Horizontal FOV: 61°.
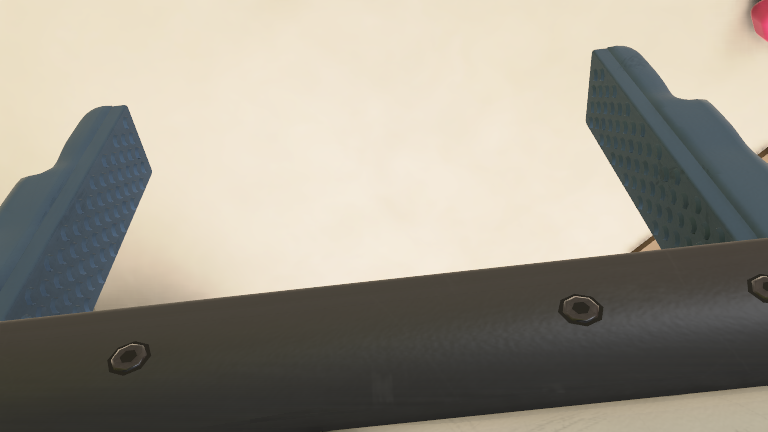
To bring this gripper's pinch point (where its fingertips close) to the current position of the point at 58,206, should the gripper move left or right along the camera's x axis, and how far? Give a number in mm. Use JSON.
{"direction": "left", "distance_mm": 56}

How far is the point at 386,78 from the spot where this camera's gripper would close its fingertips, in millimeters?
243

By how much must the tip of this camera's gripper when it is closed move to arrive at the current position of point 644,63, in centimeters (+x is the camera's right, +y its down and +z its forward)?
(6.3, -0.8, -1.7)

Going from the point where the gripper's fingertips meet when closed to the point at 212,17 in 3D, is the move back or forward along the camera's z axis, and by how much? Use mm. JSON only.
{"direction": "forward", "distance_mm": 208}

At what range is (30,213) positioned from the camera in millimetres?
122

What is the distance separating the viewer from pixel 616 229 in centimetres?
47.8

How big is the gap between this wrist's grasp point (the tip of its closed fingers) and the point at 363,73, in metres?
0.241

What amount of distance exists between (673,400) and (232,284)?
0.454 m

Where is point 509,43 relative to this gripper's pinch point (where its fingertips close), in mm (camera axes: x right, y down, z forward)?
(80, -77, 226)

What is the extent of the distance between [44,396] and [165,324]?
1.4 centimetres

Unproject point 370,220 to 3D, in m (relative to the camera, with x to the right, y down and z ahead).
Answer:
(-0.010, 0.003, 0.462)

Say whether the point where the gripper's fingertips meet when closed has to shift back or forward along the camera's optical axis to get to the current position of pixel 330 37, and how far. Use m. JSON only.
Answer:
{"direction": "forward", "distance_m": 0.218}

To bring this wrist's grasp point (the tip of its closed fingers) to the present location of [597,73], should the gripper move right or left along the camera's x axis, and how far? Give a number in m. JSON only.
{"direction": "right", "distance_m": 0.055}

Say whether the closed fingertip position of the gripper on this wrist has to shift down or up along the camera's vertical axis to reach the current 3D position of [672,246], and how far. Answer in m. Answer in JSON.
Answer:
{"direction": "down", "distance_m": 0.031}

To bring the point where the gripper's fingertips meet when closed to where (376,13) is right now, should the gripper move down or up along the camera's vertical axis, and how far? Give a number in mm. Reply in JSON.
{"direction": "up", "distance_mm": 90}

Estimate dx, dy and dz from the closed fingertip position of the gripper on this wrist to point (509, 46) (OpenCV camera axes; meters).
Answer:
(0.080, -0.075, 0.227)

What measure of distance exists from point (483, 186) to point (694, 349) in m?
0.386

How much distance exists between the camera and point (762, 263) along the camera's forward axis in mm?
75

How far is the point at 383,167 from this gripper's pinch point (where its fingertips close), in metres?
0.274

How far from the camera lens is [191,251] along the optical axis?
47.1 centimetres
